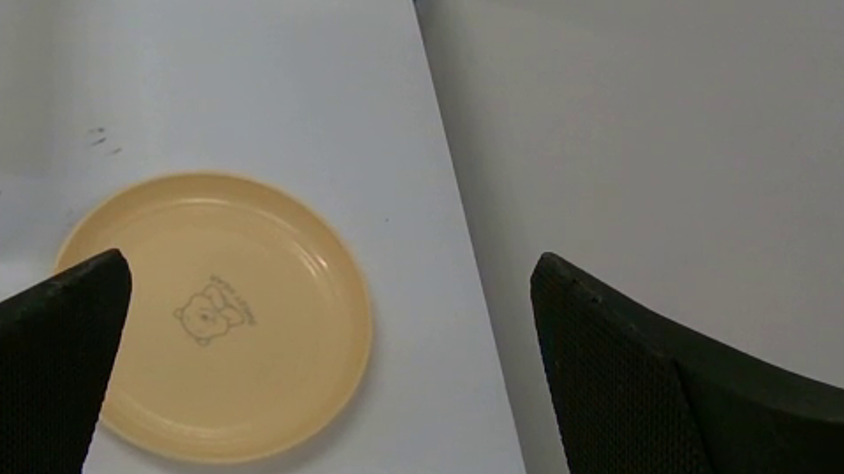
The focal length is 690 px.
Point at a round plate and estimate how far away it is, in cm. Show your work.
Location: (244, 351)
Opposite edges: (181, 174), (264, 454)
Span in pixels = sqrt((264 - 181)**2 + (454 - 174)**2) = 292 px
Real span ~ 19.5 cm
Depth = focal length * real span / span in pixels = 690 * 19.5 / 292 = 46.1 cm
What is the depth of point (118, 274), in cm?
14.3
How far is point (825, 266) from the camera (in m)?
0.310
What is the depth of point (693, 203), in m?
0.389
